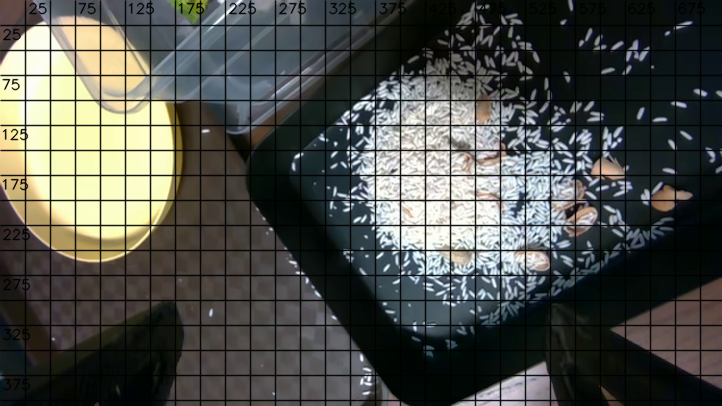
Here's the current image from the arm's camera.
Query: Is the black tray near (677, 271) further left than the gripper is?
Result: no
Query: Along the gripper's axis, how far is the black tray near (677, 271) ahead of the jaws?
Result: 0.077 meters
